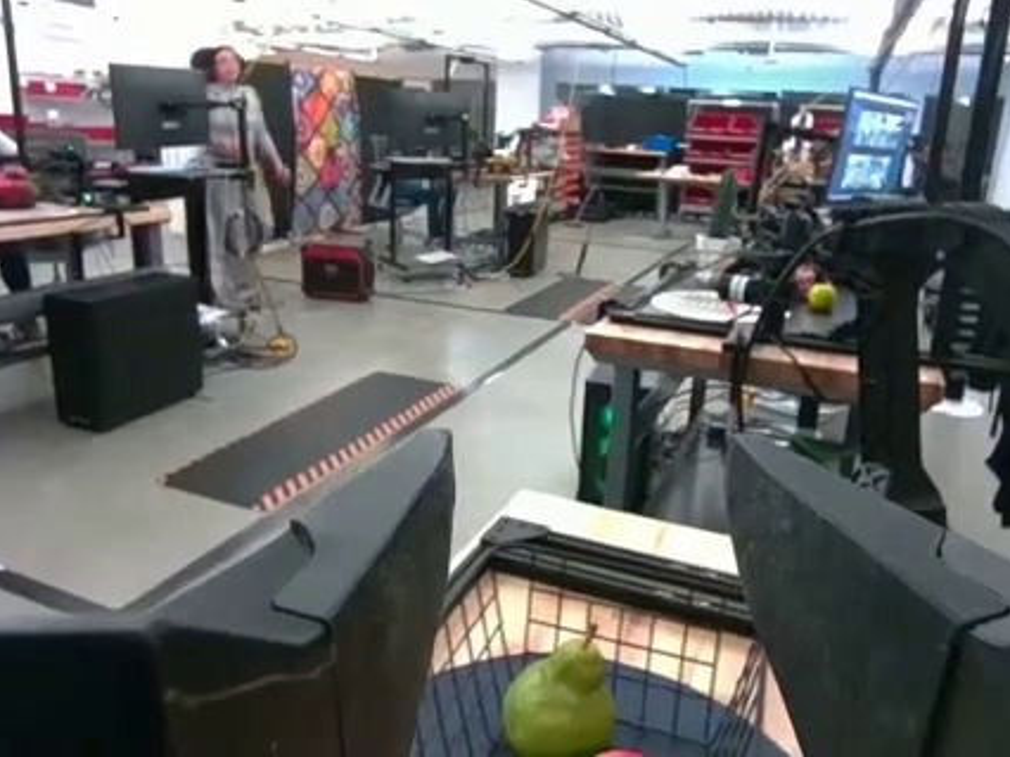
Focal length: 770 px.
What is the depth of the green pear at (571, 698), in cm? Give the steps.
Physical span ≈ 7.7 cm
Edge pixels: (504, 714), (608, 690)
Span in pixels = √((608 - 504)² + (714 - 690)²) = 107 px
Distance from the camera = focal length × physical span / span in pixels = 770 × 7.7 / 107 = 55.4 cm
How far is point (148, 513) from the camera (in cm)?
258.8
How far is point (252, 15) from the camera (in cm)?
550.3
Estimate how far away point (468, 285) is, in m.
5.877
